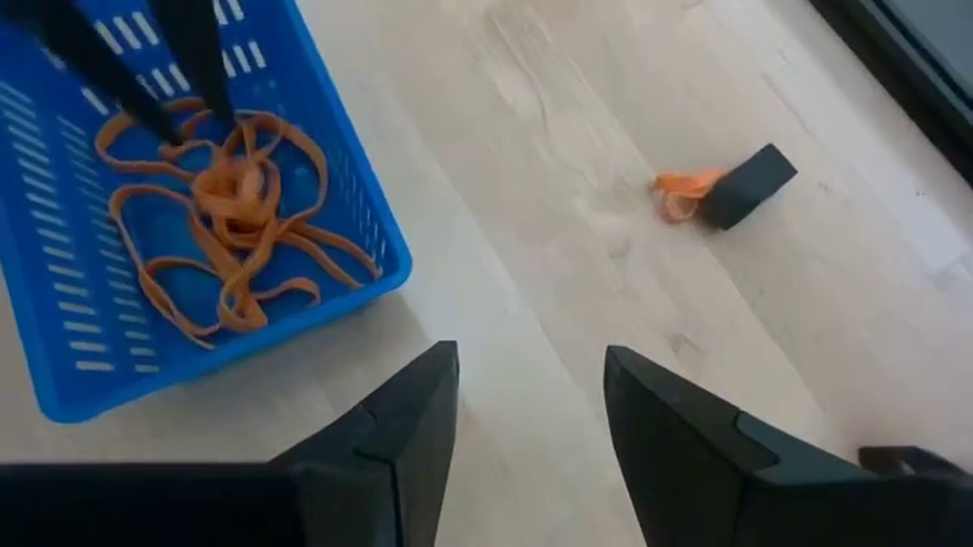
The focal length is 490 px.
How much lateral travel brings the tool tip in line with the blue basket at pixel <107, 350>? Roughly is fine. Centering the tool tip on the blue basket at pixel <107, 350> calls for a sideways translation of 14 cm to the left.
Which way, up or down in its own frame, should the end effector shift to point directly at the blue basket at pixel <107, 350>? In the gripper's own frame, the vertical direction toward the blue basket at pixel <107, 350> is down.
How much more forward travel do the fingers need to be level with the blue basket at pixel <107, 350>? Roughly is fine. Projected onto the approach axis, the distance from the fingertips to the blue basket at pixel <107, 350> comes to 5 cm.
